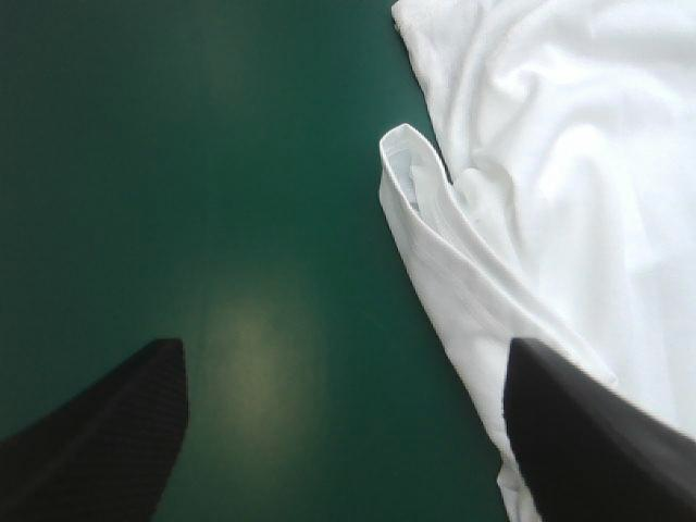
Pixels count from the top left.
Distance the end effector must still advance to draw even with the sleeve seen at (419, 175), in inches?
approx. 8.0 in

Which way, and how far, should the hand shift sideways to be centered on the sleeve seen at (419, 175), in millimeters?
right: 44 mm

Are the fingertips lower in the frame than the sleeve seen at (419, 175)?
yes

